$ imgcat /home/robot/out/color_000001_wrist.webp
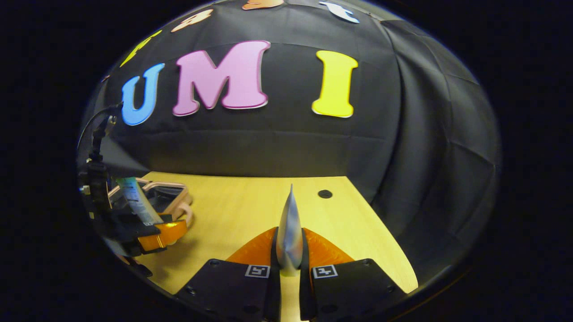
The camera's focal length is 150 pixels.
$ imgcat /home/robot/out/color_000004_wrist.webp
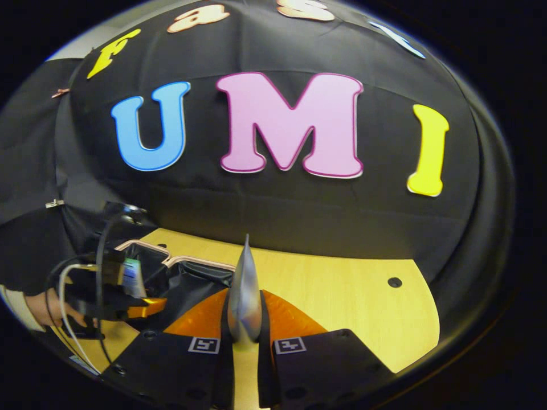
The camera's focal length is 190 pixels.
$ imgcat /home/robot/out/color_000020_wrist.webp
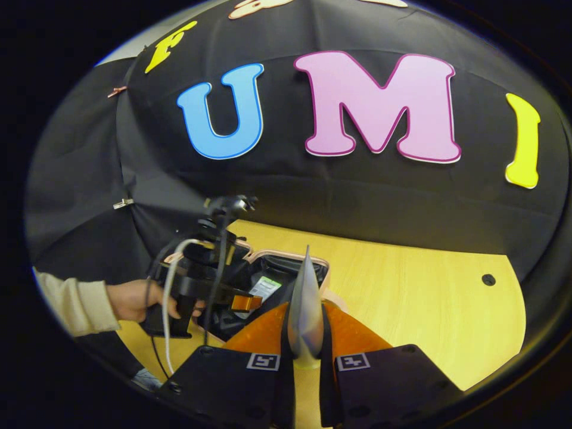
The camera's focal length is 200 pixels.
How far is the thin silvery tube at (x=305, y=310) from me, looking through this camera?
10.0 cm
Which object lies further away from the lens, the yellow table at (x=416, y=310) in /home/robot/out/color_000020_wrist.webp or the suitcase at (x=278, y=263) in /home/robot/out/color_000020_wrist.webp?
the suitcase
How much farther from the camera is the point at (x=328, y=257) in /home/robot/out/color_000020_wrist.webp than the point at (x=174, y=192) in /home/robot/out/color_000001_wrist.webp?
16.8 cm
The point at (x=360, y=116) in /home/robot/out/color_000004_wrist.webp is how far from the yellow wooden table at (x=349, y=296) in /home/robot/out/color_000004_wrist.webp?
53.0 cm
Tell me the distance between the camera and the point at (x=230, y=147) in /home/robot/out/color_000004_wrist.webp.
44.0 cm
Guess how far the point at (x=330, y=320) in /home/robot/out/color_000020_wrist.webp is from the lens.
10.2 cm
